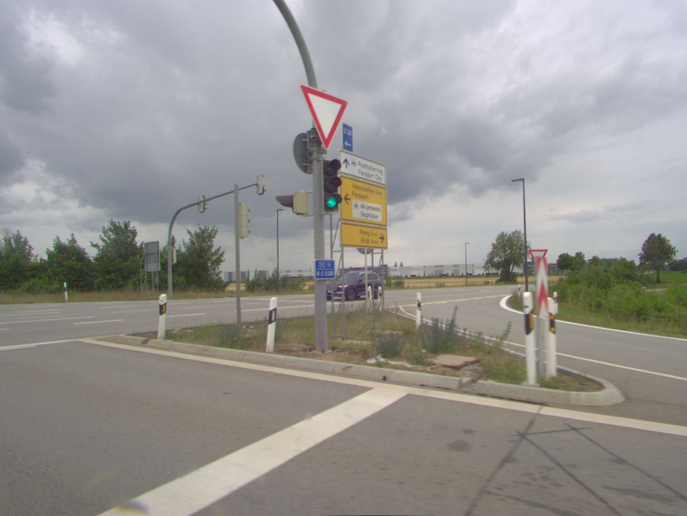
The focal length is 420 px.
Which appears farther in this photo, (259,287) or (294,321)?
(259,287)

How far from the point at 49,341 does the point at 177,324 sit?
3621 millimetres

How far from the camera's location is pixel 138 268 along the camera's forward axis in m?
38.5

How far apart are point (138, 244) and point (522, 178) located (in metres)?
34.1

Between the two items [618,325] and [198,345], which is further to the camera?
[618,325]

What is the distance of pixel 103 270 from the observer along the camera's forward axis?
37898 mm

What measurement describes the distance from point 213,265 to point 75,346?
30.5 m

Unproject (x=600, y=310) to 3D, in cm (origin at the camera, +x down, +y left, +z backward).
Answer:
(224, -1138, -1796)

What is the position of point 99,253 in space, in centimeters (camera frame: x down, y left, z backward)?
(-39, 2185, -3945)

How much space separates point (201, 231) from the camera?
38675 millimetres

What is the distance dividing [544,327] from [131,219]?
42.3m

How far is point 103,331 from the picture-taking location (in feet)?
37.5

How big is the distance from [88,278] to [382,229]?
116 feet

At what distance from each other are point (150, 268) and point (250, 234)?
2207 centimetres

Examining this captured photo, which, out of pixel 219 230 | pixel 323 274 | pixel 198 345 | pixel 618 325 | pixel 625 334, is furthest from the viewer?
pixel 219 230

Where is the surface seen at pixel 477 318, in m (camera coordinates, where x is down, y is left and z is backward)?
(2.19, -5.05, -15.53)

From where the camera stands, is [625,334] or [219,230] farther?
[219,230]

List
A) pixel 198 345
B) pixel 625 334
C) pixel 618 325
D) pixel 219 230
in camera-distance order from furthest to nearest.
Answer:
pixel 219 230, pixel 618 325, pixel 625 334, pixel 198 345

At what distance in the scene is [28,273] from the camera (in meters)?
37.0

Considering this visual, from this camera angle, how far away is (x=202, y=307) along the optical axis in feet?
64.7

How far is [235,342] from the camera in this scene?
8283 millimetres

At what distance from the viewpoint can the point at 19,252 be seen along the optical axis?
36239mm

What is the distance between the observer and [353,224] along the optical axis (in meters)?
10.6
